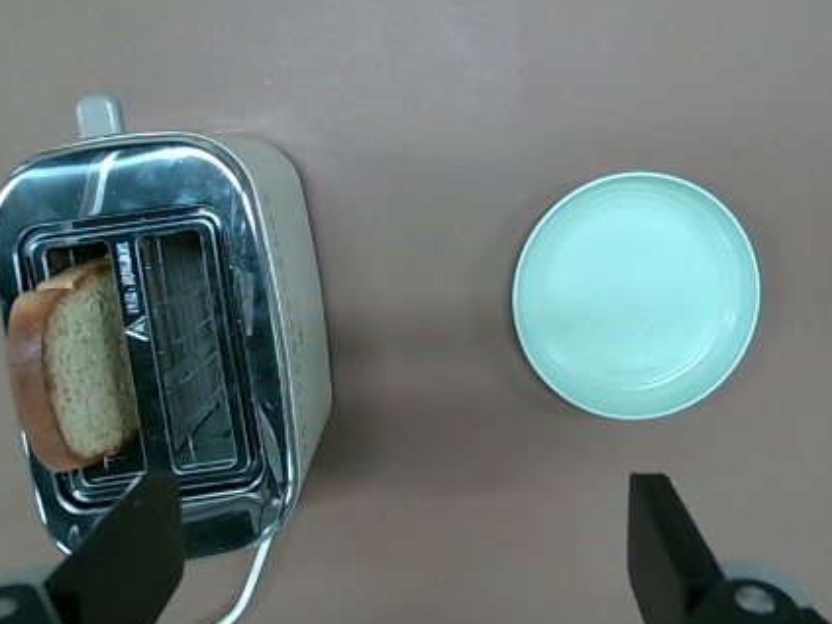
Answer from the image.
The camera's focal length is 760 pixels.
Q: If you were moving the toaster instead, would you move it right or left, as the camera sees it, to put it dead centre?
A: right
Q: If this photo were printed across a two-page spread, which page would the toaster be on, left or right?
A: left
